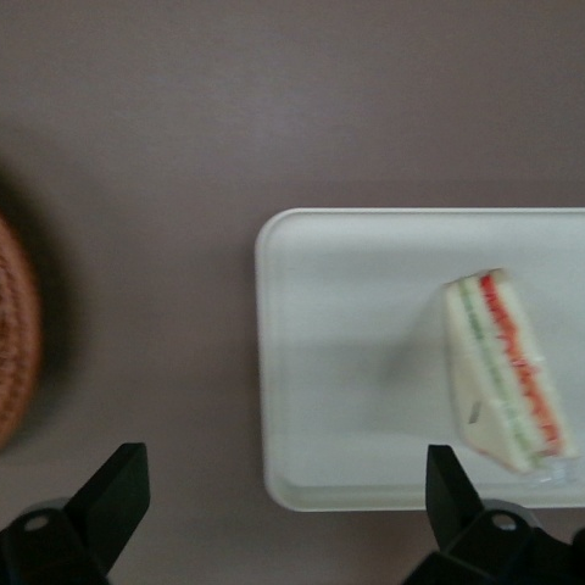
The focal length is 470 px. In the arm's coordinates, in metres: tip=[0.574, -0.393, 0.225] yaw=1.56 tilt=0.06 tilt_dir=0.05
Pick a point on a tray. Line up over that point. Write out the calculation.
Tray: at (347, 366)
Where the gripper would land: (308, 301)
Gap right in the picture ~ 0.032 m
Gap up in the picture ~ -0.056 m
Picture right, in the arm's axes = (cos(yaw), sin(yaw)) = (cos(1.56), sin(1.56)) = (0.011, 1.000)
Picture up, in the arm's axes = (-sin(yaw), cos(yaw)) = (-1.000, 0.011)
Move = gap right * picture right + gap up * picture up = 0.032 * (0.011, 1.000) + (-0.056) * (-1.000, 0.011) = (0.056, 0.031) m
Goal = tip + move = (0.574, -0.393) + (0.056, 0.031) = (0.630, -0.362) m
Length of the move = sqrt(0.056**2 + 0.031**2) = 0.064 m
Already lined up (within 0.02 m)? 0.064 >= 0.02, so no
